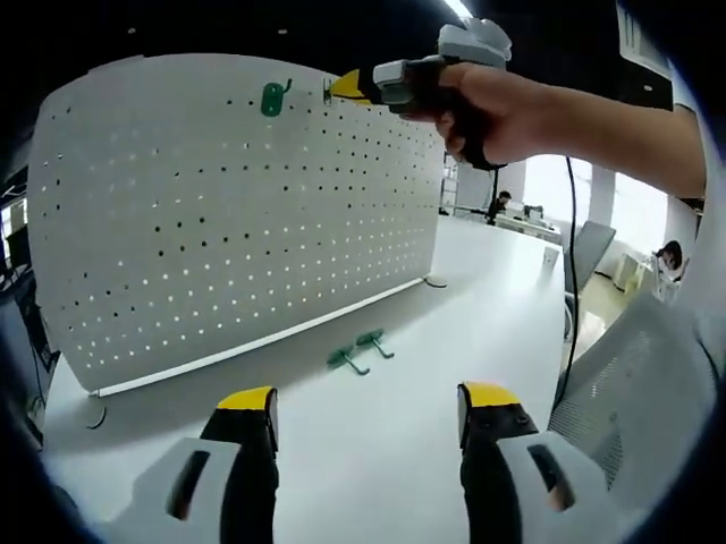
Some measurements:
which one is more distant the white pegboard at pixel (227, 227) or the white table at pixel (477, 306)
The white table, I'd say.
What is the direct line distance between the surface at (311, 103) and the white pegboard at pixel (227, 227)? (in cm)
I'd say 18.3 cm.
Identify the one closer to the camera: the surface at (229, 201) or the surface at (368, 79).
I'd say the surface at (368, 79).
What's the depth to the surface at (351, 223)? (in cm)
Looks like 35.6 cm.
how far away is the surface at (380, 245) from the camera in this shot
(in cm)
41.9 cm from the camera.
